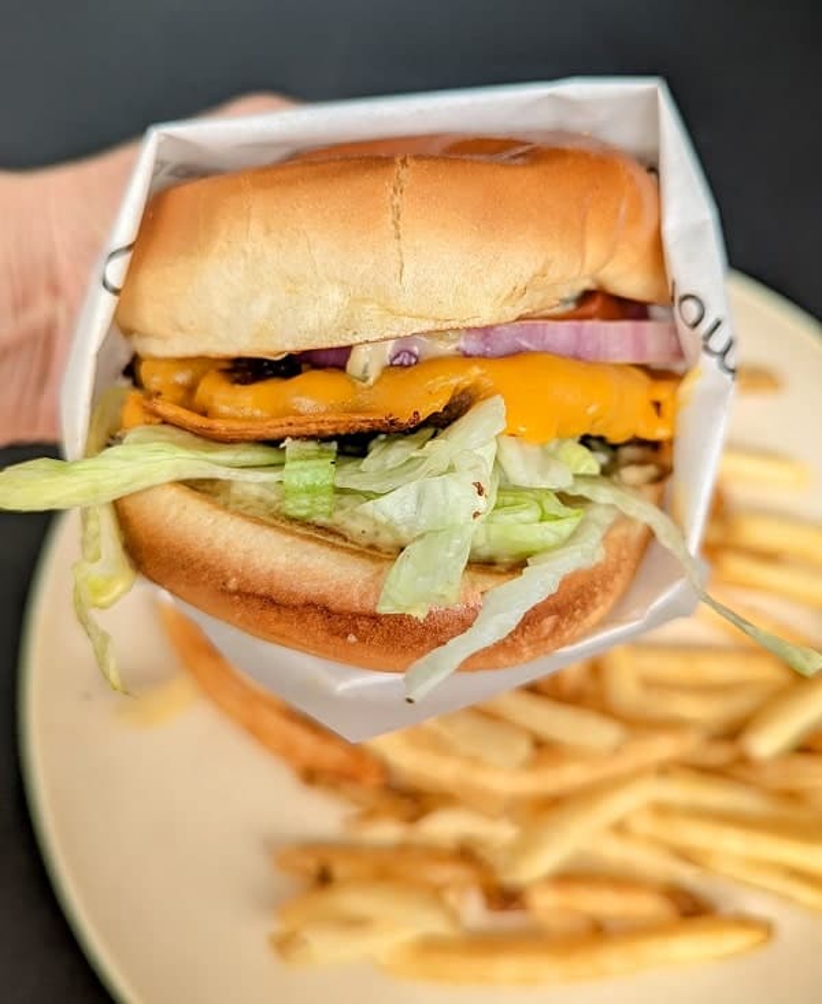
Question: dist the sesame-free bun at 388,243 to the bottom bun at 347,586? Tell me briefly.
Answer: Estimated: 6.4 centimeters.

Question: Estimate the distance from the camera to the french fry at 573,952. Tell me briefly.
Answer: 35.6 centimeters from the camera.

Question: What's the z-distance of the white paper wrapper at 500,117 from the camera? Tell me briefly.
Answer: 33.6 centimeters or so.

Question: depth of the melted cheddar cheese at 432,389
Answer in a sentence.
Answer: I'd say 31.1 centimeters.

